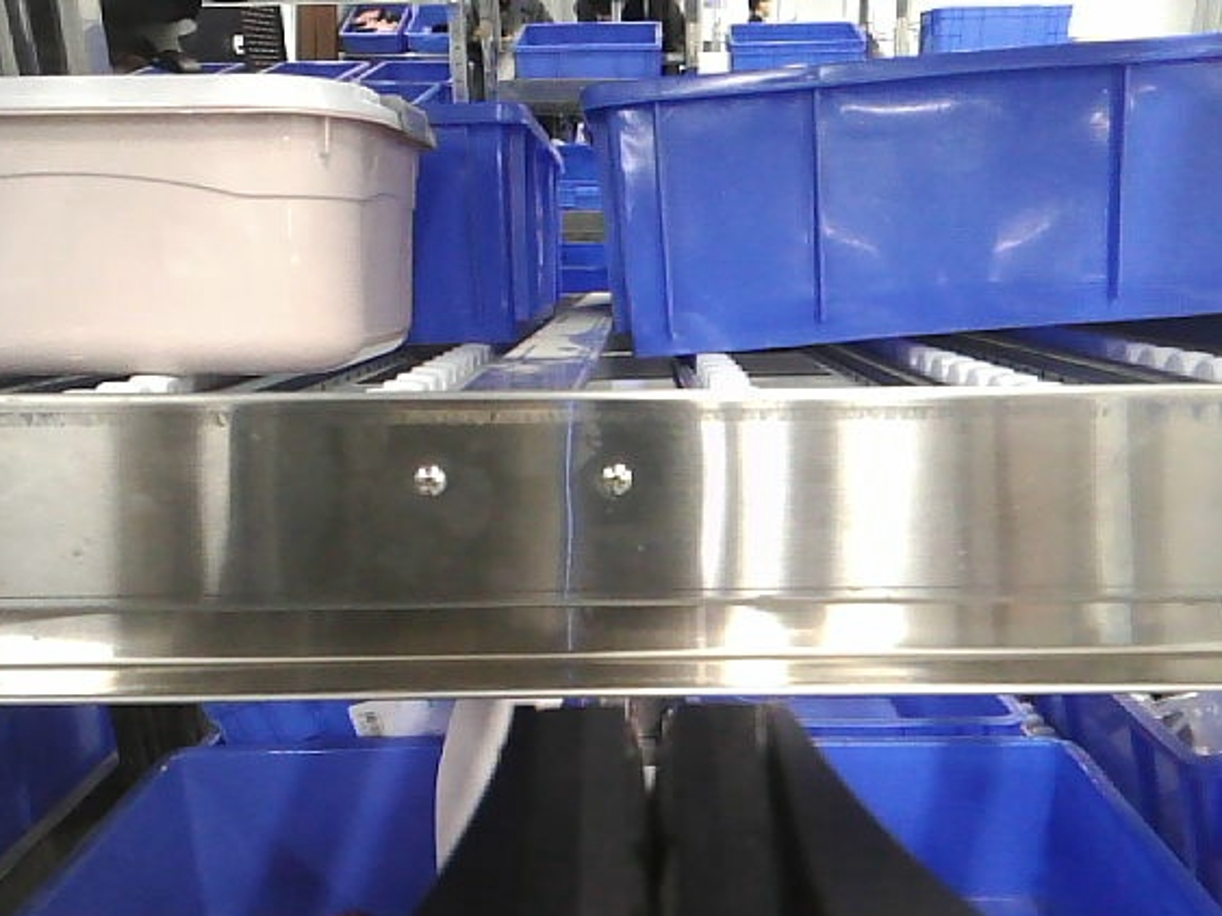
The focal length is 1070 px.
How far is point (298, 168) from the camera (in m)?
0.552
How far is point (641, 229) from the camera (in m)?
0.677
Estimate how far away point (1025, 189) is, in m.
0.680
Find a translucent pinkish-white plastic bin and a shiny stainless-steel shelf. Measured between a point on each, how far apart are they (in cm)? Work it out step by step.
Translucent pinkish-white plastic bin: at (172, 220), depth ≈ 55.8 cm
Shiny stainless-steel shelf: at (810, 535), depth ≈ 33.6 cm
Offset in the image plane ≈ 33.0 cm
Depth offset = 55.8 - 33.6 = 22.2 cm
Straight-line distance = sqrt(offset in the image plane^2 + depth offset^2) = sqrt(33.0^2 + 22.2^2) = 39.8 cm
